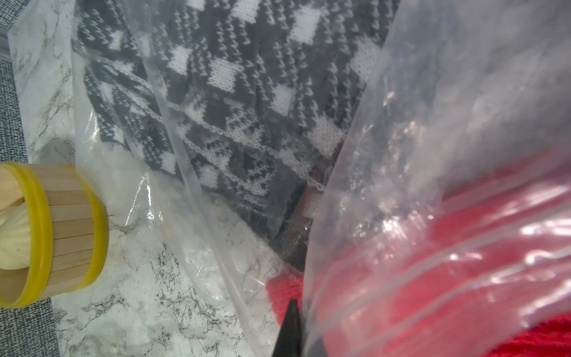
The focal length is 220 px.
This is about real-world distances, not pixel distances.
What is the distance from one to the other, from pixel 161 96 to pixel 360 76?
0.452 ft

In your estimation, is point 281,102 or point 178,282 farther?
point 178,282

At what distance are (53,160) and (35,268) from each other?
0.594ft

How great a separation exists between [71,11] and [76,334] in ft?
1.40

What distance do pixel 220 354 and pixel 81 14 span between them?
0.970 feet

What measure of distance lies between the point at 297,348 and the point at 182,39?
0.544ft

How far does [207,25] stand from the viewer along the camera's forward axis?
0.13 m

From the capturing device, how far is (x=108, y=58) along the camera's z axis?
0.587 feet

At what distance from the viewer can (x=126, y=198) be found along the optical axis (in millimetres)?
260

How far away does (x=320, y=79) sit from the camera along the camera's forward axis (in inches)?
4.55

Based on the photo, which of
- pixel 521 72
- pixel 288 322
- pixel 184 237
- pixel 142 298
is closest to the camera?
pixel 288 322

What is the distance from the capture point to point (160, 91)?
16.1 centimetres

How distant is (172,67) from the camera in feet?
0.49

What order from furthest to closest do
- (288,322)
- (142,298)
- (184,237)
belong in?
(142,298)
(184,237)
(288,322)

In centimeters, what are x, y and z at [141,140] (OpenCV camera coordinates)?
(-11.8, -2.9, 18.4)

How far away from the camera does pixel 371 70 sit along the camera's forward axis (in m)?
0.11

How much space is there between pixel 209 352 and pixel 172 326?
0.05m

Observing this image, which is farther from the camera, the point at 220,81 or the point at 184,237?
the point at 184,237

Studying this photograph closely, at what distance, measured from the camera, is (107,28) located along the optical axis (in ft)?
0.56

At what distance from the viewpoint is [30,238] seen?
22.9 centimetres

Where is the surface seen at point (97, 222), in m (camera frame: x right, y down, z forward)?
(-0.231, 0.051, 0.275)

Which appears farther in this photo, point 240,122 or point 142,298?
point 142,298

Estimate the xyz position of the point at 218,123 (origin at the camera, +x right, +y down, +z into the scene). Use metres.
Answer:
(-0.044, -0.034, 0.146)
